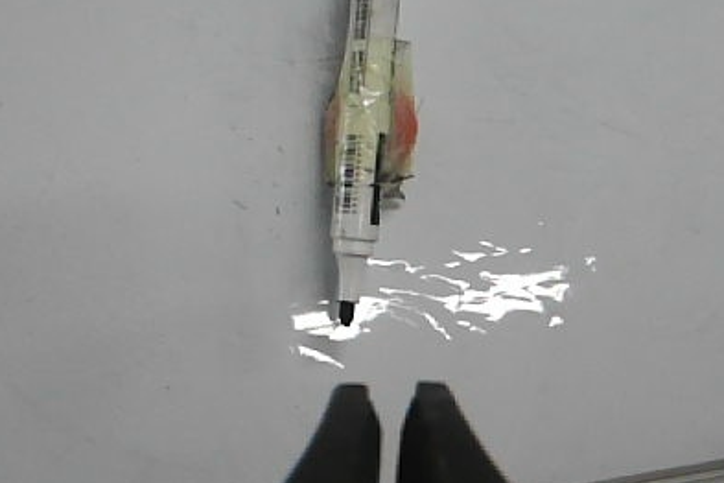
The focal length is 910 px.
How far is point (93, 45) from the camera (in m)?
0.28
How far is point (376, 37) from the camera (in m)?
0.27
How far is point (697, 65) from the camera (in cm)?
31.4
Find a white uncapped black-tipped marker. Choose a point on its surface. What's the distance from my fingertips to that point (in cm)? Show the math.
Where the fingertips would meet: pixel (388, 450), depth ≈ 11.6 cm
White uncapped black-tipped marker: pixel (367, 100), depth ≈ 26.8 cm
Ahead = object depth − fingertip depth = 26.8 − 11.6 = 15.2 cm
Right of the fingertips ≈ -0.7 cm
Down from the fingertips ≈ -6.0 cm
Distance = √(ahead² + right² + down²) = √(15.2² + (-0.7)² + (-6.0)²) = 16.4 cm
